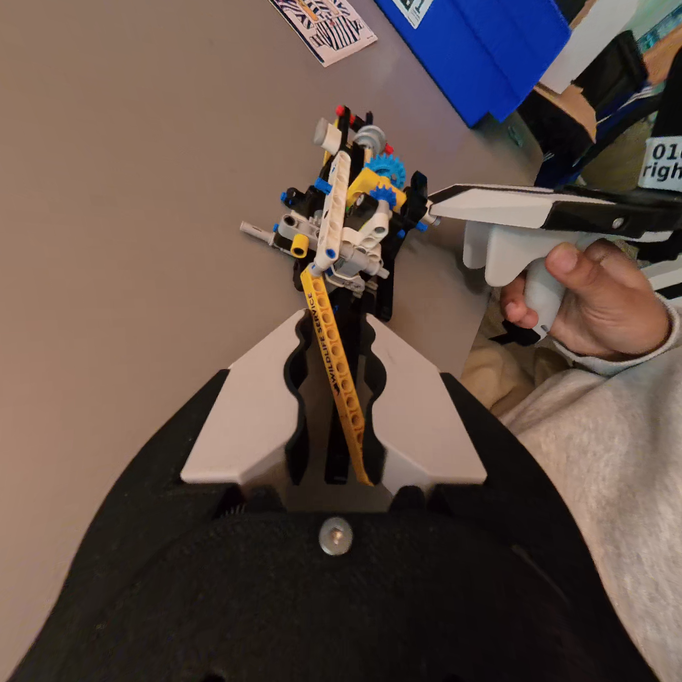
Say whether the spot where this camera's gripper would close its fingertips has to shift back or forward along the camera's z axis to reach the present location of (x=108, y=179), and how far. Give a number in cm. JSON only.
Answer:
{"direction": "back", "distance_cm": 2.7}

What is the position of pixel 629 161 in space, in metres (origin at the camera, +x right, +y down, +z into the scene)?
(3.120, -1.939, 3.090)

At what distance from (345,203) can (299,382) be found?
0.085m

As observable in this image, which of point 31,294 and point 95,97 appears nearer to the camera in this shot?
point 31,294

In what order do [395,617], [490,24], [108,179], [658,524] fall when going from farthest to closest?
[490,24] → [658,524] → [108,179] → [395,617]

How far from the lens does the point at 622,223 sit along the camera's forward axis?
0.160m

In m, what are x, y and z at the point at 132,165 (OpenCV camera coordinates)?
(-0.096, -0.081, 0.132)

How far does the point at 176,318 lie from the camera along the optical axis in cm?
12.5

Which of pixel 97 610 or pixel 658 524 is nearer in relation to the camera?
pixel 97 610

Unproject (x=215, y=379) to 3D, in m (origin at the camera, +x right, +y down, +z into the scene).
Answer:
(-0.040, 0.012, 0.090)

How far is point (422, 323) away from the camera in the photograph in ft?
0.679

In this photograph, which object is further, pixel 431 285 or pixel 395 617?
pixel 431 285

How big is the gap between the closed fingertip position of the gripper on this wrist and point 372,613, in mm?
123

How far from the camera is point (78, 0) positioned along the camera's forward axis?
0.139 m

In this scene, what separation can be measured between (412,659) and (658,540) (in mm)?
192

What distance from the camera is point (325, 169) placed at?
15.3 cm

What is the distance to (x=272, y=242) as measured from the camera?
0.489 ft

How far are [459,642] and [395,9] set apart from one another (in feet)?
1.516

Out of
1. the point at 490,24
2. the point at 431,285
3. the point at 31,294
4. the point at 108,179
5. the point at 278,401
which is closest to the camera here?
the point at 278,401

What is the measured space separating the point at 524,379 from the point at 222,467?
12.89 inches

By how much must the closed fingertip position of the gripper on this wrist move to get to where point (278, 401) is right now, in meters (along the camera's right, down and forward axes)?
(-0.018, 0.032, -0.071)

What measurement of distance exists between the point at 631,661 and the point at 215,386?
3.84 inches

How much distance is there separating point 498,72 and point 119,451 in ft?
1.424

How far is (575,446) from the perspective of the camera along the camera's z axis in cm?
19.2

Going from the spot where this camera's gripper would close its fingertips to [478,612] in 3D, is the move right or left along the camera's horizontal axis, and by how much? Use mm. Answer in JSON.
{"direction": "right", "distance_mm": 20}

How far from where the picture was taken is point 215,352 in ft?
0.425

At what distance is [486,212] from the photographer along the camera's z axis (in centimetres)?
16.9
